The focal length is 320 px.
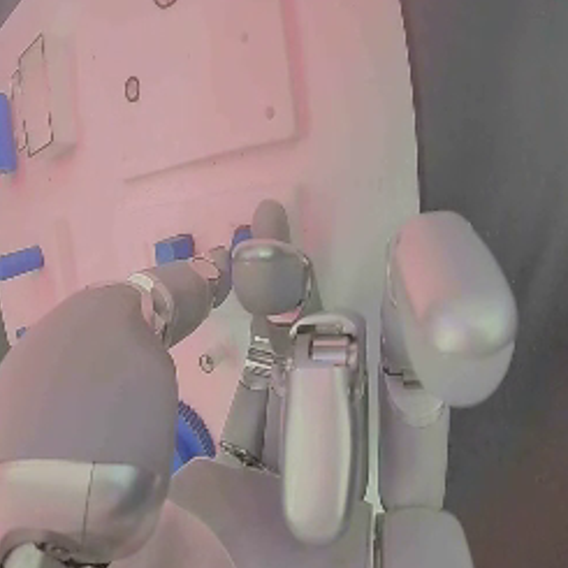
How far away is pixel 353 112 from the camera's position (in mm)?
129

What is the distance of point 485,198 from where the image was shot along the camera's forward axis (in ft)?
0.408

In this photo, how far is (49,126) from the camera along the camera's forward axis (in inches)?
6.20

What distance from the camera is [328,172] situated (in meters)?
0.137

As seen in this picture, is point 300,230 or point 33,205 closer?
point 300,230

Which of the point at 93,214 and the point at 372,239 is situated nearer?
the point at 372,239

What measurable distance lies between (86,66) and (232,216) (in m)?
0.136

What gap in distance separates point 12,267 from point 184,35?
0.187m

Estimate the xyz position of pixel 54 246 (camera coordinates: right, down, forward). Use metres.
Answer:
(-0.179, -0.024, 0.200)

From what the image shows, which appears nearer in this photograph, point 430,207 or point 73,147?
point 430,207

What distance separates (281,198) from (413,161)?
0.198ft

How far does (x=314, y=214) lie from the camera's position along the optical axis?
0.142 metres

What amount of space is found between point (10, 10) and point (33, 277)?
22.3cm

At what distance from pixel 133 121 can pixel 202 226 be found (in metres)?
0.067

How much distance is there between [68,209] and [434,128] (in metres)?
0.233

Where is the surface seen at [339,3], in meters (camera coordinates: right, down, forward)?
(0.029, -0.097, 0.118)

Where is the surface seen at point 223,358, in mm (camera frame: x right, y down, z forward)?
(-34, 34, 175)

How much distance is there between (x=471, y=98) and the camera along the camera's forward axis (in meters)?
0.117

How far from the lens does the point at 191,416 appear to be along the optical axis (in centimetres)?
18.9

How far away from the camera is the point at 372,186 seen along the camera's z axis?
134 millimetres

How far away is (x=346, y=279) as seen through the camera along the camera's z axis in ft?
0.476
